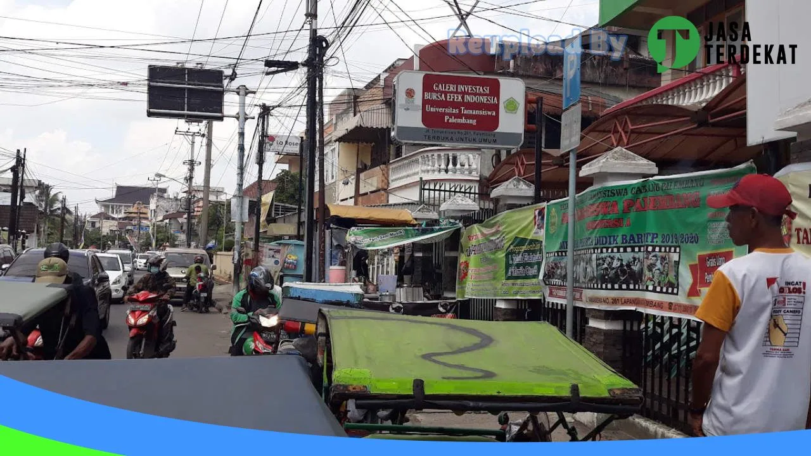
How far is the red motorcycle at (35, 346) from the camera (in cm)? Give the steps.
Opposite edges: (36, 328), (35, 359)
Physical size ≈ 23.1 cm
Apparent size = √((36 - 35)² + (359 - 328)²) = 31 px
Focal length ≈ 700 px
Depth = focal length · physical size / apparent size = 700 · 23.1 / 31 = 521.6 cm
